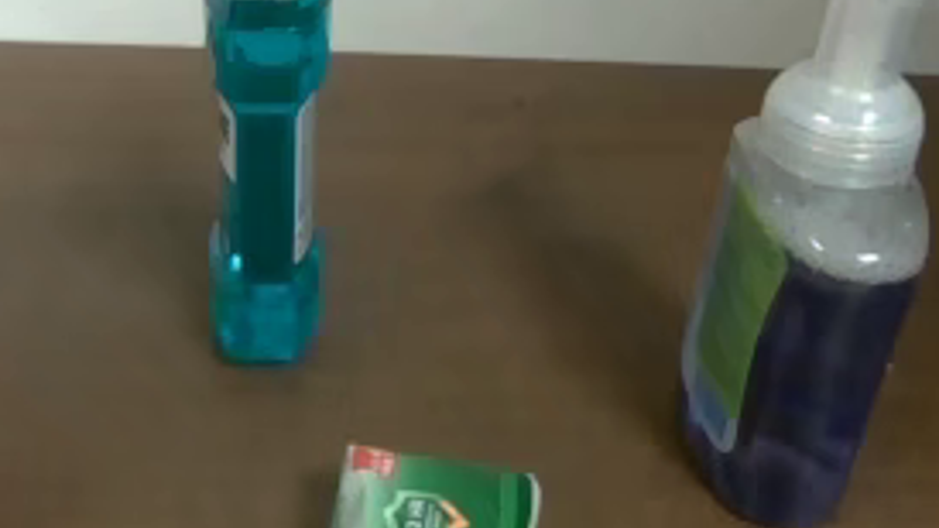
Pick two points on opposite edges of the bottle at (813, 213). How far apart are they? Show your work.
Real span: about 5.6 cm
Edges: (723, 192), (927, 241)
Span in the image = sqrt((927 - 723)^2 + (241 - 192)^2) = 210 px
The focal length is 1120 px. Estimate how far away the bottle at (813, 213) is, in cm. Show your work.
Depth = focal length * real span / span in the image = 1120 * 5.6 / 210 = 29.9 cm
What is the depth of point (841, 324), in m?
0.298
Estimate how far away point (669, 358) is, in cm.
40.6
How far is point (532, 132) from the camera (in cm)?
56.0
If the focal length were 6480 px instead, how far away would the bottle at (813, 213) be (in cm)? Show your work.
Depth = focal length * real span / span in the image = 6480 * 5.6 / 210 = 172.8 cm
